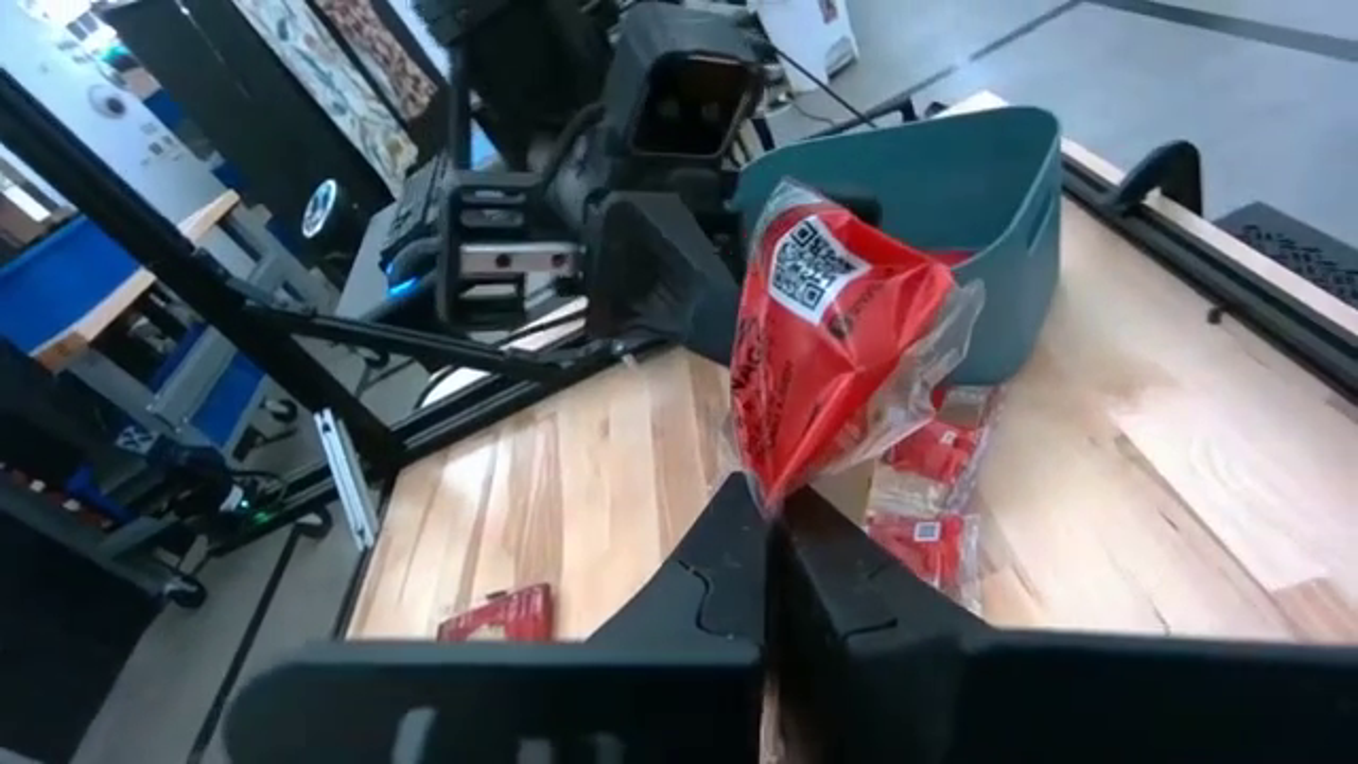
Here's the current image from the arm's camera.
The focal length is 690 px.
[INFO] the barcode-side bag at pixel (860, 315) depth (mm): 91
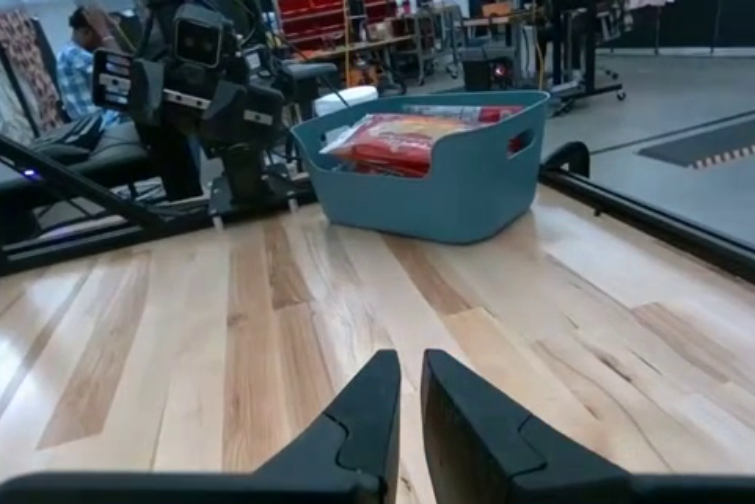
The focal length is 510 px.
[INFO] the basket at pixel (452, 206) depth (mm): 513
